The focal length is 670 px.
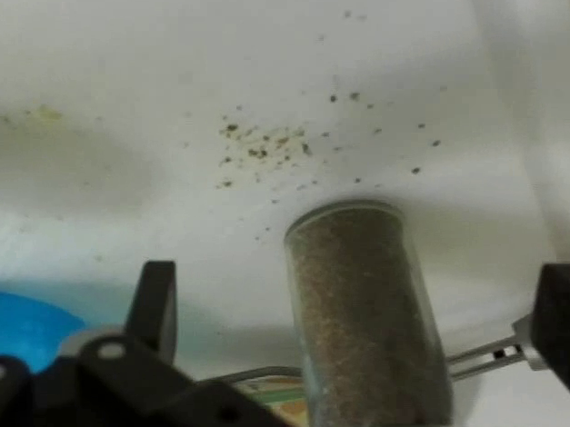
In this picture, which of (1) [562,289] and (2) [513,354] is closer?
(1) [562,289]

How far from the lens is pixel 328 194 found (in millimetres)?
213

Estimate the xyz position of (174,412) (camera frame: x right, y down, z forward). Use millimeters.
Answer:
(-15, 27, 90)

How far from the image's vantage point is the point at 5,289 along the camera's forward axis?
0.241 m

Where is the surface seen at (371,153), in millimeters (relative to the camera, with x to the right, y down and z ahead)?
(25, -17, 199)

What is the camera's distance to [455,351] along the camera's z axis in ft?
1.067

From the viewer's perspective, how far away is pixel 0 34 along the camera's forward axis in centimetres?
14.7

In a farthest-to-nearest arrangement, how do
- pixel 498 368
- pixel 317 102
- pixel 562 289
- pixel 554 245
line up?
1. pixel 498 368
2. pixel 554 245
3. pixel 317 102
4. pixel 562 289

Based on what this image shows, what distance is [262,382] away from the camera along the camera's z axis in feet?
0.971

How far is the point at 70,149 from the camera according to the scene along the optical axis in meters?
0.181

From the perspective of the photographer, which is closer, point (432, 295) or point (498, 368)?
point (432, 295)

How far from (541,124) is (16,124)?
0.147m

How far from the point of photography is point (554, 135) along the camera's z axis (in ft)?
0.672

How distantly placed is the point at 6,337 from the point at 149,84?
0.393 feet

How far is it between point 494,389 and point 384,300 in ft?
0.565

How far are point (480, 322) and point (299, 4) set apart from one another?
0.199 meters

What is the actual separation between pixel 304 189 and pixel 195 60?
0.208 ft

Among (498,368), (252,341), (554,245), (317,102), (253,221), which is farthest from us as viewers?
(498,368)

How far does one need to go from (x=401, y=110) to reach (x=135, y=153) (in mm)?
75

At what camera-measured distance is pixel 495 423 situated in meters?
0.339

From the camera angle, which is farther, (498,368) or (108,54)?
(498,368)

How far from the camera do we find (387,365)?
0.187 metres

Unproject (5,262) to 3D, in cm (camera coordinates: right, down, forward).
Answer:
(-9.7, 1.7, 22.5)
